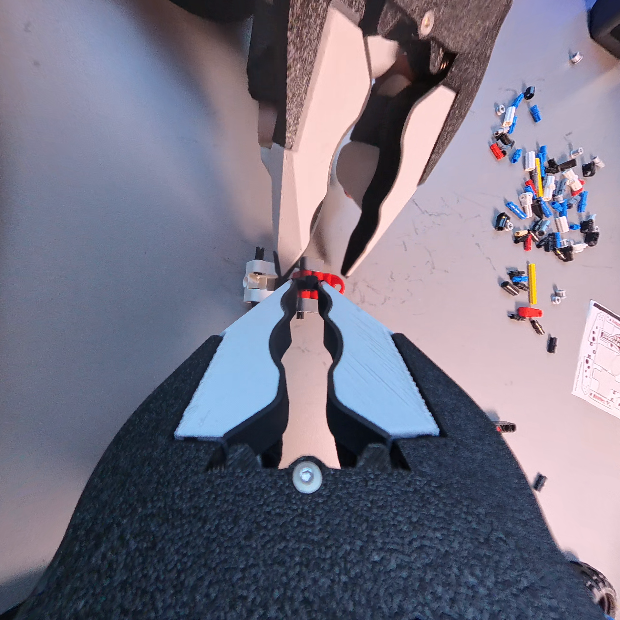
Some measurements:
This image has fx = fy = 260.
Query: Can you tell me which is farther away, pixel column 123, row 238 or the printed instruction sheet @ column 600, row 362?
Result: printed instruction sheet @ column 600, row 362
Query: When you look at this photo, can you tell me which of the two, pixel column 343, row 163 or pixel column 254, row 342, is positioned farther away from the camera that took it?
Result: pixel column 343, row 163
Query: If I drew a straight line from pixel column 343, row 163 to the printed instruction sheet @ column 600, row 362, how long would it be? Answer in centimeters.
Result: 35.0
